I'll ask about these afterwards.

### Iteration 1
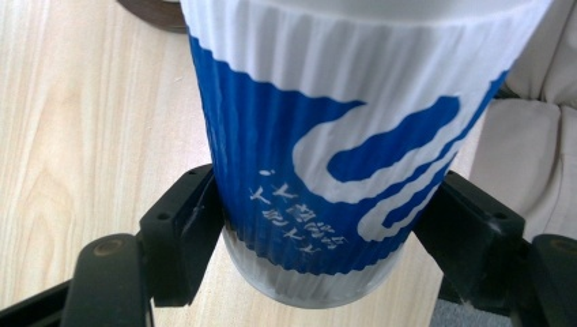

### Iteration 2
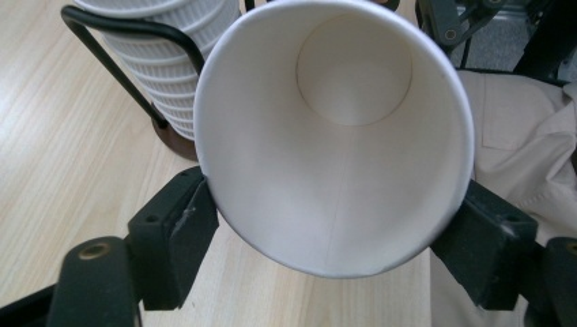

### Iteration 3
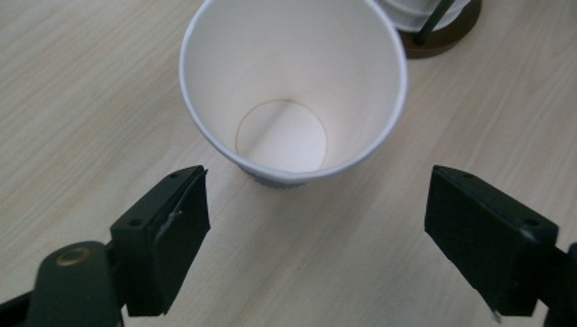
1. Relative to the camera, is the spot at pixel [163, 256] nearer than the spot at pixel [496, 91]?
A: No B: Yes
B
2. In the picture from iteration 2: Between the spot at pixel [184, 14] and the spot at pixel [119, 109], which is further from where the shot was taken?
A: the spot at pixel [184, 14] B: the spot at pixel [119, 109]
B
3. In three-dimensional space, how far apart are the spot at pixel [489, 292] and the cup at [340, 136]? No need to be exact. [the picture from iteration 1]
0.06 metres
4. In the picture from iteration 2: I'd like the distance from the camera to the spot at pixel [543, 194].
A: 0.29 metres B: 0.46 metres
A
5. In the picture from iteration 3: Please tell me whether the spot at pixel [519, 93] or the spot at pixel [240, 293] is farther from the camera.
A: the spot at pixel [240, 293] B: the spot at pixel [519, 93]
B
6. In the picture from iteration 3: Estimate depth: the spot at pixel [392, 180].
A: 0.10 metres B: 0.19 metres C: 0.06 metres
B
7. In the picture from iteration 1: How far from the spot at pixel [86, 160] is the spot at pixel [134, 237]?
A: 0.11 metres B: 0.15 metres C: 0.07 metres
B
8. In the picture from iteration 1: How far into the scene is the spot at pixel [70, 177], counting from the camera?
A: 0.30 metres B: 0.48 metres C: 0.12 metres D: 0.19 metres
D
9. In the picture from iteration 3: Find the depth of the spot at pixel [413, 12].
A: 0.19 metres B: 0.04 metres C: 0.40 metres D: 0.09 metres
A
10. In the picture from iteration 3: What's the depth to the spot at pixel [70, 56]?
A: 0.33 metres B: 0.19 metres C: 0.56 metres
B
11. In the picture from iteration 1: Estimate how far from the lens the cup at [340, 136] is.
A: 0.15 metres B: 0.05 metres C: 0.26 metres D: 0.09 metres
B
